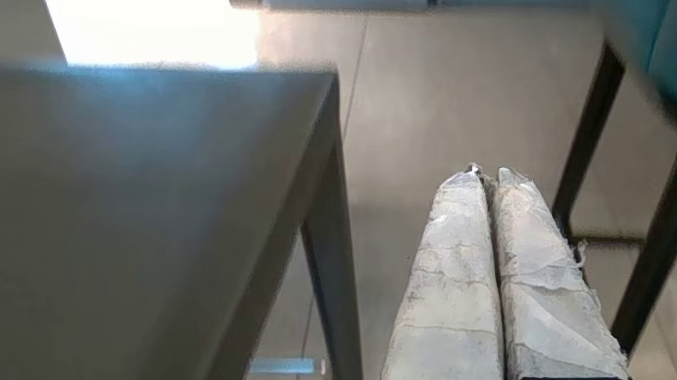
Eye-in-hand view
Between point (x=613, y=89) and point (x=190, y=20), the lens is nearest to point (x=613, y=89).
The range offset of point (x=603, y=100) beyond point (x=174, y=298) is 0.50 meters.
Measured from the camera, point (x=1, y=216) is 0.35 meters away.
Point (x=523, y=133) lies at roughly 1.51 meters from the camera.
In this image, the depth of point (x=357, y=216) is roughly 1.29 meters.
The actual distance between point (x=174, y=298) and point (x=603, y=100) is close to 0.69 meters.
